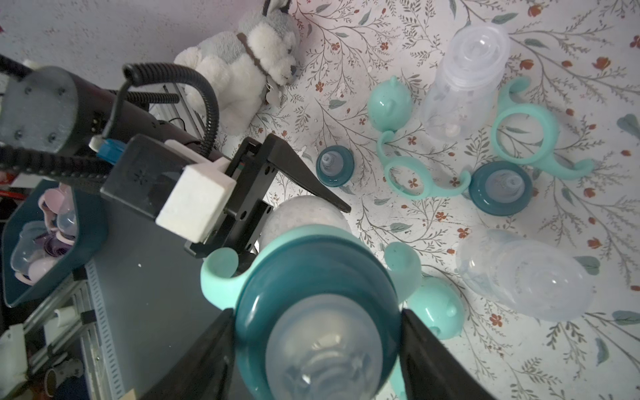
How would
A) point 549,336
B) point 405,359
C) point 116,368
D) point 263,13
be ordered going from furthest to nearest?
point 116,368, point 263,13, point 549,336, point 405,359

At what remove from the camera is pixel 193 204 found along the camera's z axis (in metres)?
0.099

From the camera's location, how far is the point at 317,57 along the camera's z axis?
0.432 metres

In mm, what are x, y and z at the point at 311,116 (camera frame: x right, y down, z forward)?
(-12, -140, 420)

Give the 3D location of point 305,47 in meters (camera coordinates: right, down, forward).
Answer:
(-0.023, -0.274, 0.444)

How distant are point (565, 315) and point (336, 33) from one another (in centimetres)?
47.3

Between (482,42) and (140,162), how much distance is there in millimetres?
276

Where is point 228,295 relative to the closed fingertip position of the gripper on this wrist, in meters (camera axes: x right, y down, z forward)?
(-0.041, -0.008, 0.007)

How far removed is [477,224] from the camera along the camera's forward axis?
306 millimetres

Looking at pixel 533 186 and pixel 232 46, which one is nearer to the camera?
pixel 533 186

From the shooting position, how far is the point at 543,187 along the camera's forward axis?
28.5 cm

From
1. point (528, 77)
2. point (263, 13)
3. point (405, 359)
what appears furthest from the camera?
point (263, 13)

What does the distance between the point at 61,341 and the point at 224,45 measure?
2.670 ft

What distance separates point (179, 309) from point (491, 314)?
1.822ft

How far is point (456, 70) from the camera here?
214 millimetres

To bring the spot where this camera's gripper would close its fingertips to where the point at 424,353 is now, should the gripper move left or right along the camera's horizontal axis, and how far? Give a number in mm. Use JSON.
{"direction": "right", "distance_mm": 31}

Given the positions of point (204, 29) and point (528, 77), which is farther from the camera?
point (204, 29)

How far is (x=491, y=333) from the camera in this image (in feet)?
0.939

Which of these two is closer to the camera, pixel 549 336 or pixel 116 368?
pixel 549 336

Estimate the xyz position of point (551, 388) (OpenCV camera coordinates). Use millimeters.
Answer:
(273, 209, 260)

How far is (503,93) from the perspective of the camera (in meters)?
0.289

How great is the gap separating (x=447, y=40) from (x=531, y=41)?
10.6 centimetres

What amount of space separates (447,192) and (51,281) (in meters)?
0.931

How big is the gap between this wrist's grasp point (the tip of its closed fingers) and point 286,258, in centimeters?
3.7

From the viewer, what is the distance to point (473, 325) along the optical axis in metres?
0.293

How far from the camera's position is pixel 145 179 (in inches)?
3.94

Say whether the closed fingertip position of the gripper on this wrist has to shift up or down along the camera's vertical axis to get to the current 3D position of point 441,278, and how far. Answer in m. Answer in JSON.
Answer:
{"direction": "down", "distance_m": 0.057}
